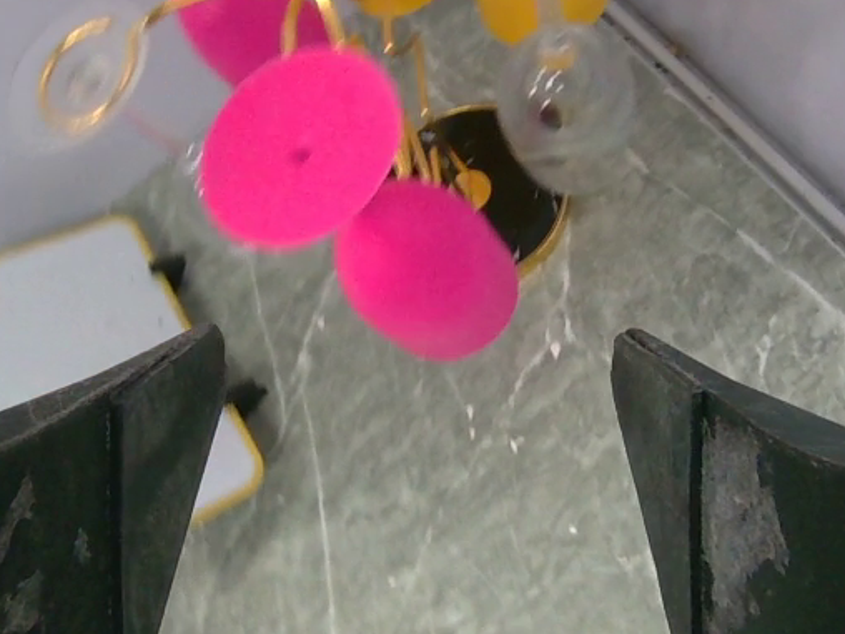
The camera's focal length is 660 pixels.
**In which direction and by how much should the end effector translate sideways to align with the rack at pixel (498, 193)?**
right: 4.5 cm

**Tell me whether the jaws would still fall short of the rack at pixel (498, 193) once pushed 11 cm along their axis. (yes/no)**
yes

